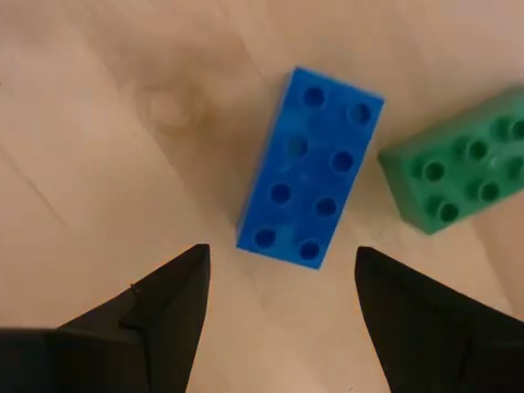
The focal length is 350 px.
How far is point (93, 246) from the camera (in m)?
0.143
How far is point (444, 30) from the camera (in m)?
0.137
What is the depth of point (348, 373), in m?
0.164
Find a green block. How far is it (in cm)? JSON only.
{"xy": [484, 154], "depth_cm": 12.7}
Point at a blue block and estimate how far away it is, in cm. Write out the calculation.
Location: (311, 166)
Opposite edges: (277, 259), (339, 82)
Size in pixels = sqrt((339 - 277)**2 + (259 - 82)**2) = 188 px
Actual size ~ 6.3 cm
Distance from the camera = focal length * actual size / size in pixels = 350 * 6.3 / 188 = 11.7 cm
